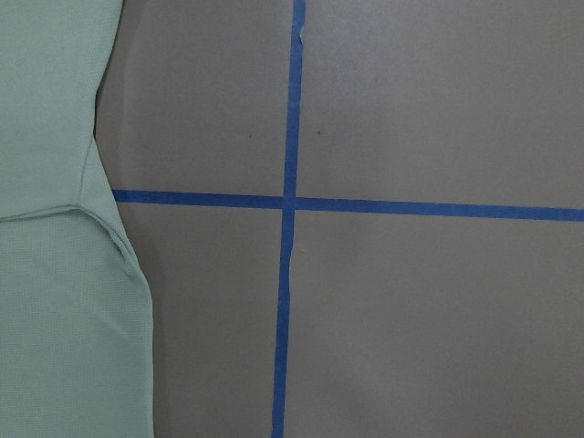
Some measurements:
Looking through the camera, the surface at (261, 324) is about 34 cm away.
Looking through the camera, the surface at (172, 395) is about 34 cm away.
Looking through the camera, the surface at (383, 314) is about 34 cm away.
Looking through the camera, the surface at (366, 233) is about 34 cm away.
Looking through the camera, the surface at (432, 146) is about 34 cm away.
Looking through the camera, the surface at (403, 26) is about 34 cm away.
